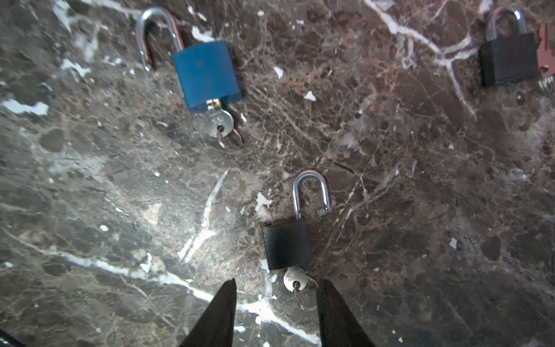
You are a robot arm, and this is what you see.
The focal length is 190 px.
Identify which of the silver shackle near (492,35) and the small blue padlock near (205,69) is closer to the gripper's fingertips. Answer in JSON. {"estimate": "small blue padlock"}
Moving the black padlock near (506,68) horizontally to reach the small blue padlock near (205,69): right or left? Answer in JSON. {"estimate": "left"}
